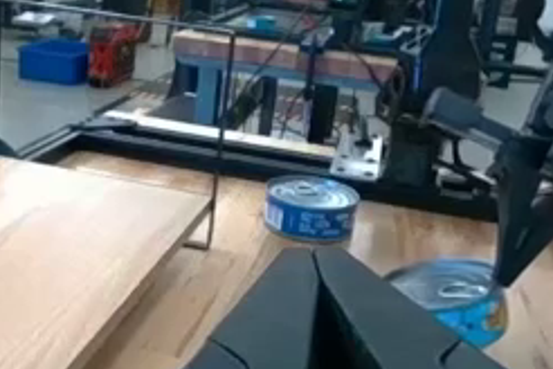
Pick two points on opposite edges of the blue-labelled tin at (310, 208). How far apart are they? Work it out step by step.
Real size ≈ 7.8 cm
Endpoints: (266, 203), (353, 214)
Size in pixels = √((353 - 266)² + (214 - 203)²) = 88 px
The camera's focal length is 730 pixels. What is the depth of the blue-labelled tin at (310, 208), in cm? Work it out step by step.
Distance = focal length · real size / size in pixels = 730 · 7.8 / 88 = 64.7 cm
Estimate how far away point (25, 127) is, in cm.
347.4
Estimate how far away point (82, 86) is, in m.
4.475
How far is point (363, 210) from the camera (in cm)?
72.7
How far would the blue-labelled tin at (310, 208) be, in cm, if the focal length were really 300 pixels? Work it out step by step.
Distance = focal length · real size / size in pixels = 300 · 7.8 / 88 = 26.6 cm
